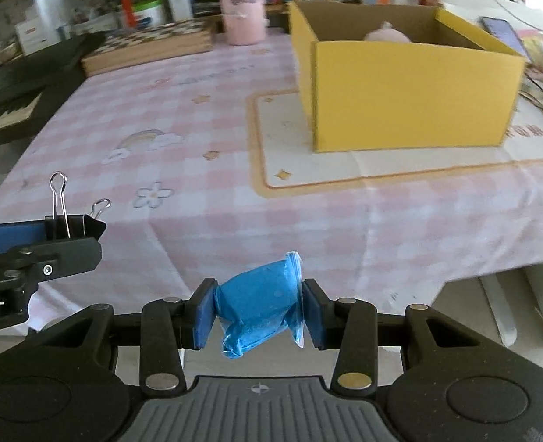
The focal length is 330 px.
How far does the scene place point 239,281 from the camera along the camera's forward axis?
0.132 m

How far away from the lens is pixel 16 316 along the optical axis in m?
0.089

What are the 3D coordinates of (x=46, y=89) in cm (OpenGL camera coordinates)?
(-46.9, 27.1, -52.5)

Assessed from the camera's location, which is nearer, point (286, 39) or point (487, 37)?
point (487, 37)

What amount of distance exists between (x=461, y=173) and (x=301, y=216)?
178mm

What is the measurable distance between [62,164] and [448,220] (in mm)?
467

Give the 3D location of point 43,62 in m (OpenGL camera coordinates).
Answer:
(-0.578, 0.398, -0.610)

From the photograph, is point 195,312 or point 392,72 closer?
point 195,312

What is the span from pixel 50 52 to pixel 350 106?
2.686 ft

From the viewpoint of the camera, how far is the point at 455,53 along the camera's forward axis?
240 mm

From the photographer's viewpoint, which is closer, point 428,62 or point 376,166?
point 428,62

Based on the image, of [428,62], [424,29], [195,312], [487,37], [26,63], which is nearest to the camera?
[195,312]

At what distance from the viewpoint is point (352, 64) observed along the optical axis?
0.255m

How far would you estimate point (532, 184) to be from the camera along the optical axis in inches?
11.07

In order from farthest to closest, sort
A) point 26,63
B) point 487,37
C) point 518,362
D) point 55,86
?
point 26,63 > point 55,86 > point 487,37 > point 518,362

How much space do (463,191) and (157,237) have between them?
11.88 inches

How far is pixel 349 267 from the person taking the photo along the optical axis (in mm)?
345

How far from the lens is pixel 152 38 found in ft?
1.849

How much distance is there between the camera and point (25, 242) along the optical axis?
0.155 meters

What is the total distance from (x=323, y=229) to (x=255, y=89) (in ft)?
0.819

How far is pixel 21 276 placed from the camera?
94mm

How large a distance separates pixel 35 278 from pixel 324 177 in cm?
25.4

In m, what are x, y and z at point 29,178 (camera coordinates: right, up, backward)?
(-0.327, 0.055, -0.353)
